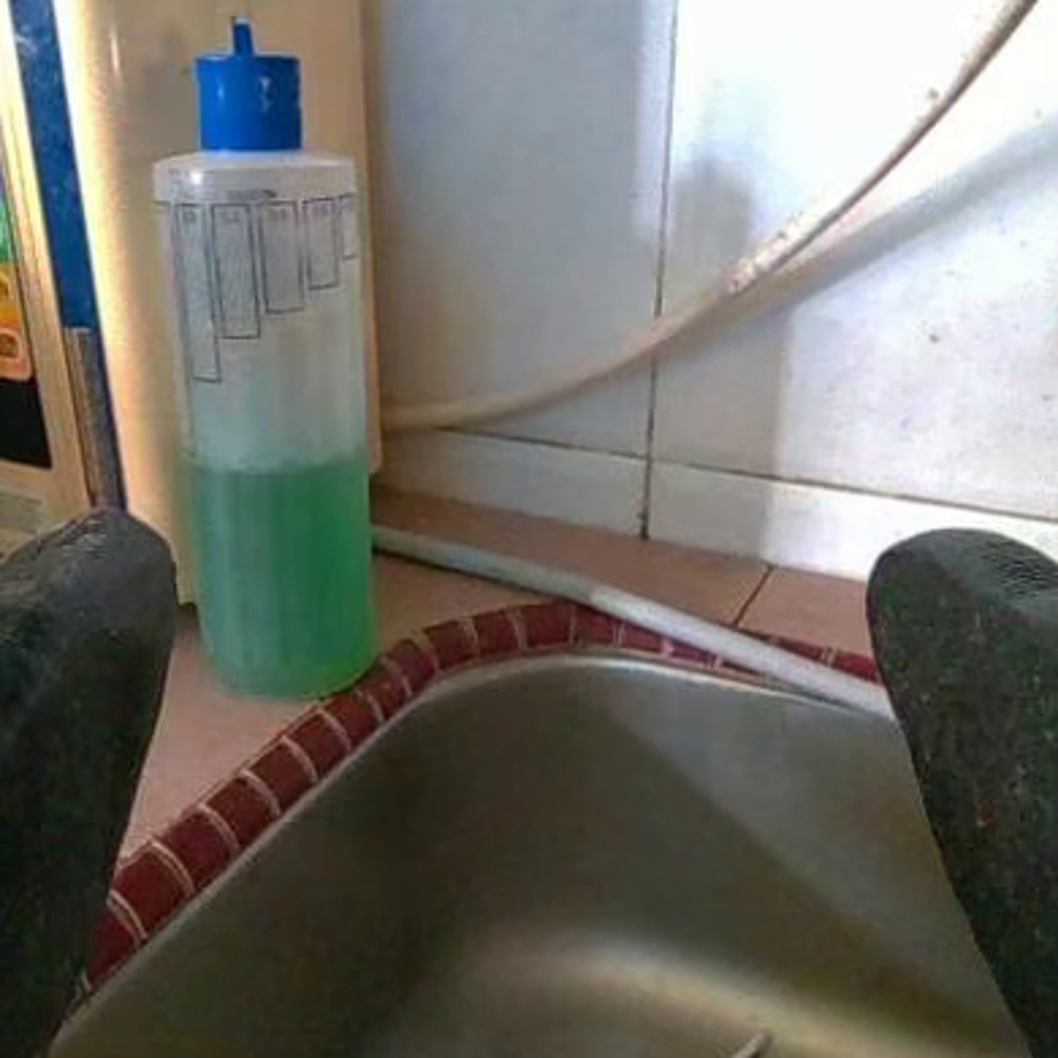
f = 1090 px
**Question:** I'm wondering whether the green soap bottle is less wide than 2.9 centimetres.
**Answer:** No.

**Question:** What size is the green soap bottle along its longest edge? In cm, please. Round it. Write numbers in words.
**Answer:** Twenty-one centimetres.

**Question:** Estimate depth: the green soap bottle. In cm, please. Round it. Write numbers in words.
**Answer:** Thirty-two centimetres.

